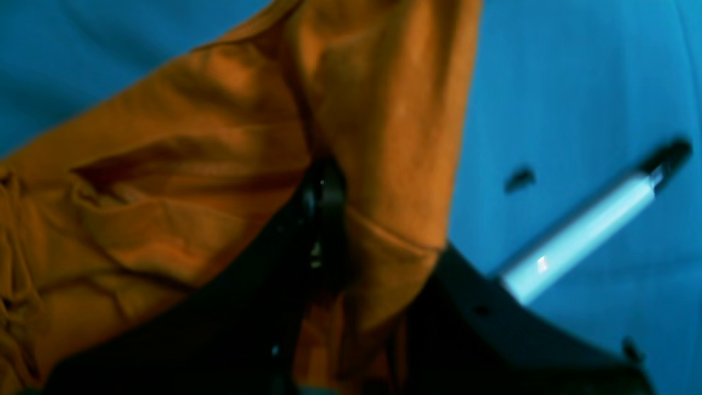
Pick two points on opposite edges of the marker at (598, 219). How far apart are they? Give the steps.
True size ≈ 2.1 cm
Endpoints: (588, 206), (611, 236)
Size in pixels = sqrt((611 - 588)^2 + (236 - 206)^2) = 38 px
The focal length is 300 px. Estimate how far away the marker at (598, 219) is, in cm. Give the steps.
Depth = focal length * true size / size in pixels = 300 * 2.1 / 38 = 16.6 cm
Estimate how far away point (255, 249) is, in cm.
7.6
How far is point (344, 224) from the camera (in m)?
0.093
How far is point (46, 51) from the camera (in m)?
0.161
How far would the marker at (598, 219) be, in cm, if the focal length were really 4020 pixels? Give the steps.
Depth = focal length * true size / size in pixels = 4020 * 2.1 / 38 = 222.2 cm
